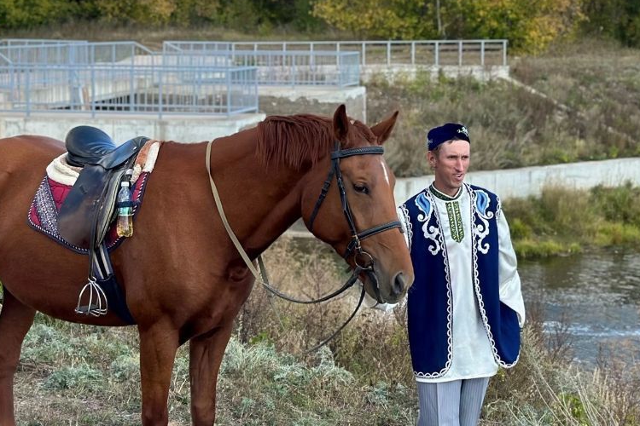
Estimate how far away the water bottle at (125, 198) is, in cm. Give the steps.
Edge pixels: (126, 169), (124, 238)
Real size ≈ 31.1 cm
Size in the image = √((126 - 124)² + (238 - 169)²) = 69 px
Focal length ≈ 1070 px
Depth = focal length · real size / size in the image = 1070 · 31.1 / 69 = 482.3 cm
